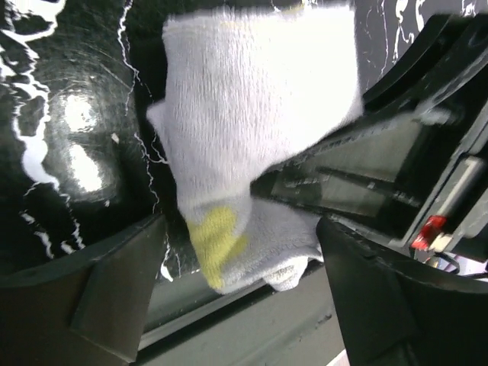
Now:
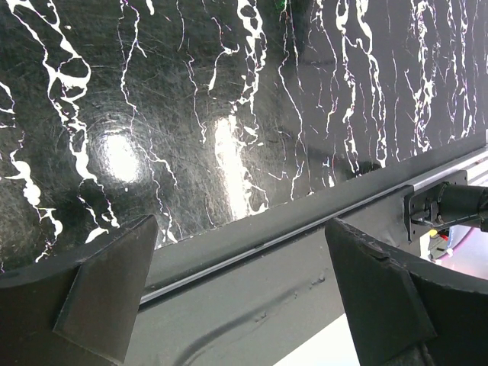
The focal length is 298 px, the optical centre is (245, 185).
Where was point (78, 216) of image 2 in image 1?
[18, 245]
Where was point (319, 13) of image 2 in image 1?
out of view
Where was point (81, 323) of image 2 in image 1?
on the gripper
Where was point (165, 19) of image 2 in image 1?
out of view
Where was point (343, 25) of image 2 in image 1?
[401, 12]
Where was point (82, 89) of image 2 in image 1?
[48, 23]
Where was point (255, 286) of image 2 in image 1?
[260, 331]
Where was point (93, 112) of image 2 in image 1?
[64, 69]
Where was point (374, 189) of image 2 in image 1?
hidden
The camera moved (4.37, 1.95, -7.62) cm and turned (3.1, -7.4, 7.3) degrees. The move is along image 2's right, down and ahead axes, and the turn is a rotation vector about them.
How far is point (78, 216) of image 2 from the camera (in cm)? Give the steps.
In image 1: (18, 245)
Lens distortion: small
Without the rotation = (18, 245) rotated by (-3.1, 7.4, -7.3) degrees = (80, 281)
Disparity in y = 281 - 216 = 65 px
Pixels from centre = 281 - 185 = 96 px
Depth = (focal length * move down - pixels from centre * move ahead) / disparity = (298 * 1.95 - 96 * (-7.62)) / 65 = (581.1 - (-731.52)) / 65 = 1312.62 / 65 = 20.2 cm
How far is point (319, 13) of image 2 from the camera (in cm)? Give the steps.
In image 1: out of view, so can't triangulate
Estimated depth ≈ 31.0 cm
